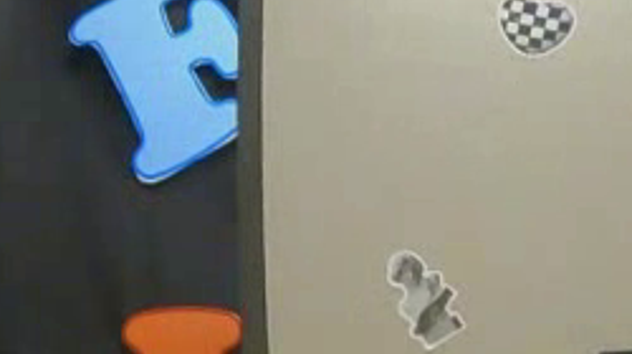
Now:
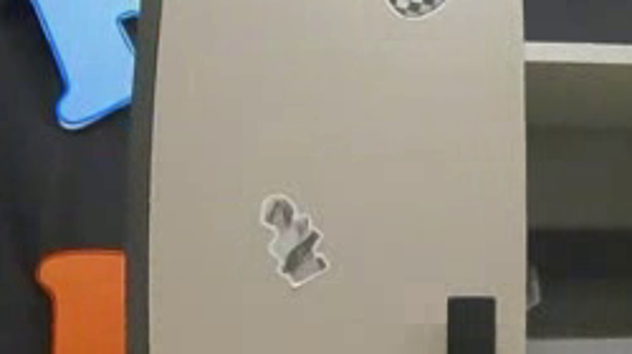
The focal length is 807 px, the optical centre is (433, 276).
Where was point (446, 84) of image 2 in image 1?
[576, 125]
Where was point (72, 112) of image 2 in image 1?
[149, 166]
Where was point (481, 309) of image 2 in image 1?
out of view
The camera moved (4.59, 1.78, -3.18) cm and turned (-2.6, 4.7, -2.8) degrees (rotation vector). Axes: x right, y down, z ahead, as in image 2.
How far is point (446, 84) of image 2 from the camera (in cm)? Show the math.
Same point in image 1: (576, 125)
Lens distortion: too large to triangulate
Estimated depth ≈ 51.5 cm
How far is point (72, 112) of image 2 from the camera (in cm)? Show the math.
Same point in image 1: (149, 166)
Lens distortion: too large to triangulate
Estimated depth ≈ 98.0 cm
